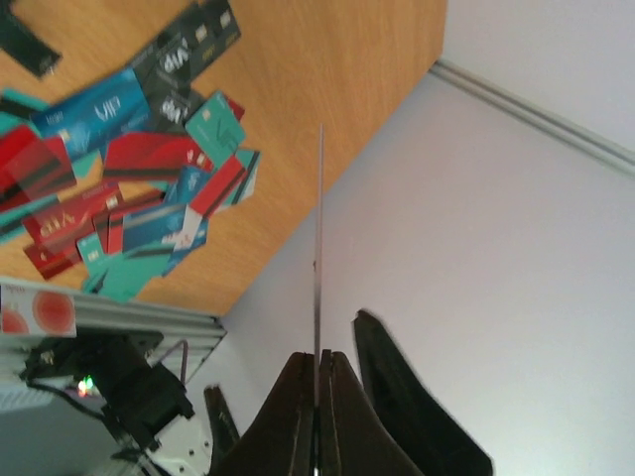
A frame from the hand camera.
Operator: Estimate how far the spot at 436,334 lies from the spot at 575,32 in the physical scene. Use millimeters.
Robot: 533mm
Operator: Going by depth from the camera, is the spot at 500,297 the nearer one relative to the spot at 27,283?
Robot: nope
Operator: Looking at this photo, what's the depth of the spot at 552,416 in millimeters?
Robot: 641mm
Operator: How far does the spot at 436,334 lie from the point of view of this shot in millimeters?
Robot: 711mm
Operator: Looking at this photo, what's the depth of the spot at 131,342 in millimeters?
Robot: 535mm
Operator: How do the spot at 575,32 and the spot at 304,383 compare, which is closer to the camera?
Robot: the spot at 304,383
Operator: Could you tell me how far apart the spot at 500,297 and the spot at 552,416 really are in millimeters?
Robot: 207mm
